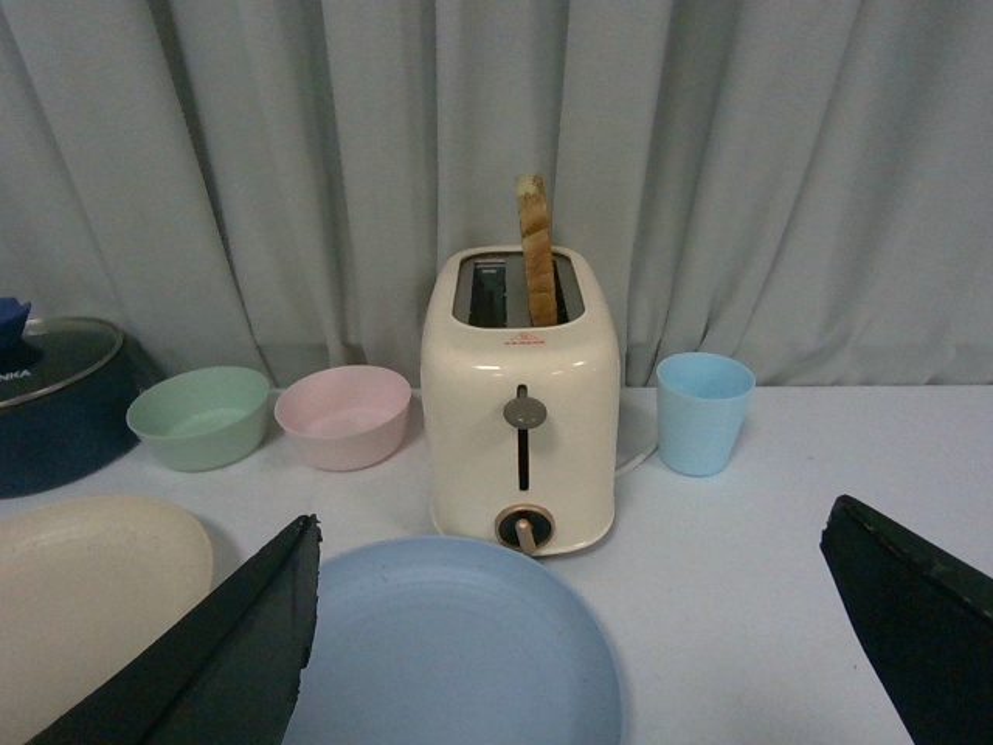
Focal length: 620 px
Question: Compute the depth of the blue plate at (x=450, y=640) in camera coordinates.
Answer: 14.7 inches

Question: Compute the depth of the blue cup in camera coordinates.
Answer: 19.3 inches

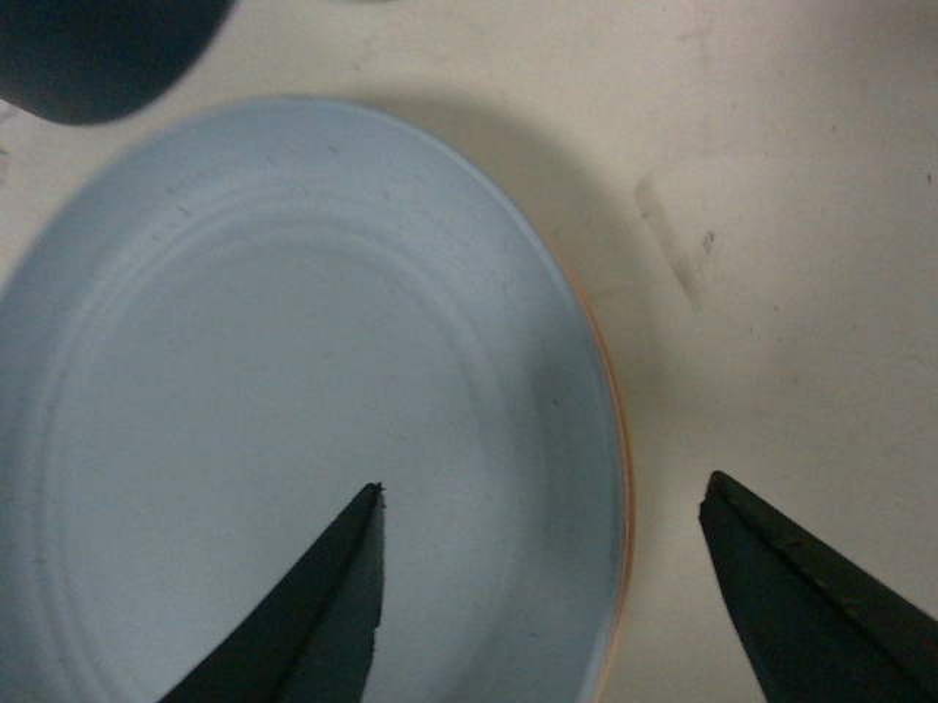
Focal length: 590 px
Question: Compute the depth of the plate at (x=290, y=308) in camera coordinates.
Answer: 7.6 inches

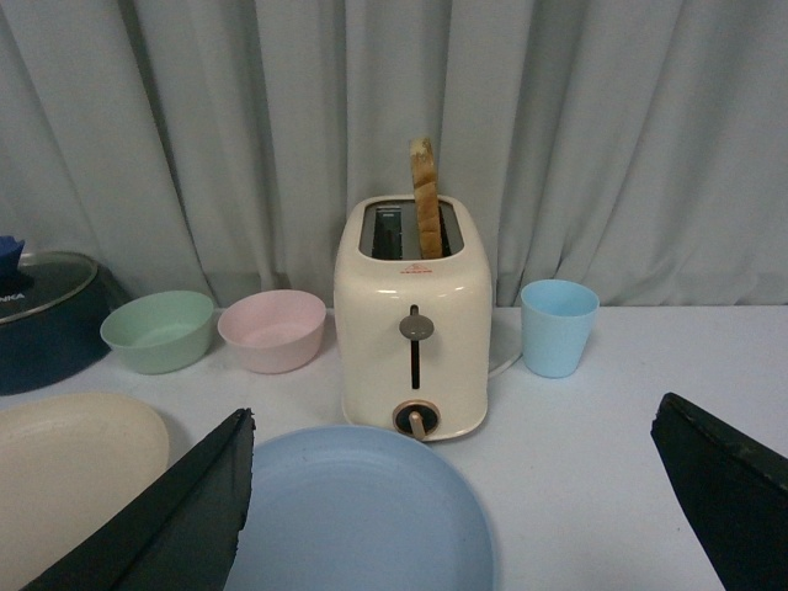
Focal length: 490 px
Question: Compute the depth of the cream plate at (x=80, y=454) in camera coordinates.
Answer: 16.7 inches

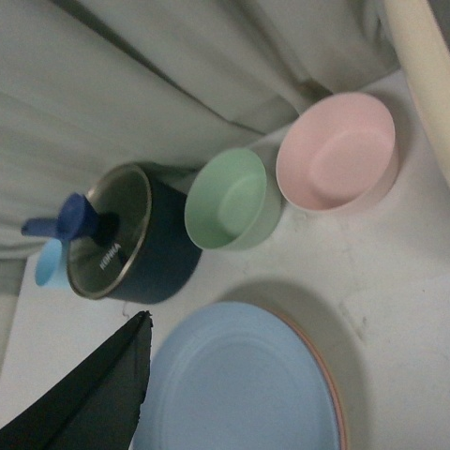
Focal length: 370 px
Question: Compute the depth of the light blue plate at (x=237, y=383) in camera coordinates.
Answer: 14.1 inches

